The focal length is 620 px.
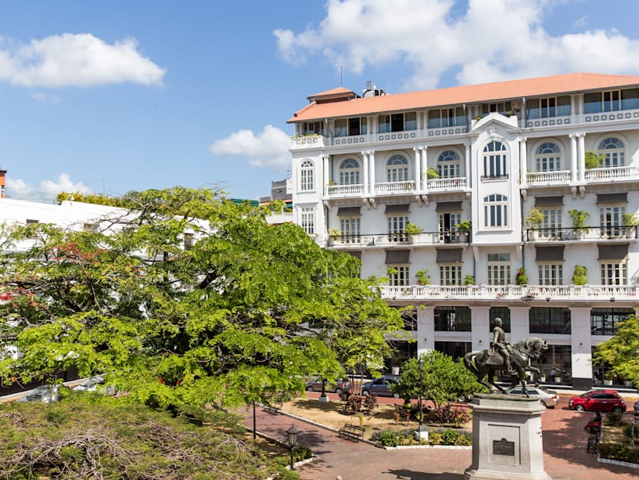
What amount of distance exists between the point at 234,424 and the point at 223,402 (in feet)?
4.56

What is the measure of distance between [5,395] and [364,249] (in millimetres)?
26798

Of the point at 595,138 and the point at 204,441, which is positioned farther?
the point at 595,138

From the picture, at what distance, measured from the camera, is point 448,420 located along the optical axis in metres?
32.4

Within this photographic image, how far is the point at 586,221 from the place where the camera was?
43.3 meters

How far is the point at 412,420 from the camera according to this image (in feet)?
110

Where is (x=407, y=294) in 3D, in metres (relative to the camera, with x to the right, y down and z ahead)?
(6.60, 4.10, 46.38)

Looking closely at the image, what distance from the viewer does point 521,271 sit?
43632 millimetres

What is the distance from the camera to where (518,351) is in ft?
70.2

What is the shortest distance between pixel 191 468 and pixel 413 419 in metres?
22.8

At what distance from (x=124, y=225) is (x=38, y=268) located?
6706mm

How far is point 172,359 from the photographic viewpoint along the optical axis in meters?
20.2

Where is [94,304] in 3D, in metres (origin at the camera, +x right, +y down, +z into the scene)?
(-8.45, 2.44, 23.17)

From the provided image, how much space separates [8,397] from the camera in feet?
125

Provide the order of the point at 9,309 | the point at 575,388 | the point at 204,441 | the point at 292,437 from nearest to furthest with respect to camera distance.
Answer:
the point at 204,441
the point at 292,437
the point at 9,309
the point at 575,388

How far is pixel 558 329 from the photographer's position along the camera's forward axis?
142ft

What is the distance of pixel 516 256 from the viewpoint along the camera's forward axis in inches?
1751

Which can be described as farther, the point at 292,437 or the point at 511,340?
the point at 511,340

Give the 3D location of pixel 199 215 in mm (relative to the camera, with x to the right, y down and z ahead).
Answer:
(-4652, -931, 24007)

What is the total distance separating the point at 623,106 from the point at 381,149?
1697cm

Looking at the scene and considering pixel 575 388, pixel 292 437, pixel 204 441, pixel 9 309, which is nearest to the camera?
pixel 204 441

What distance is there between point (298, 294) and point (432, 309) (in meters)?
25.3

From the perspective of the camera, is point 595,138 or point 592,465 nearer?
point 592,465
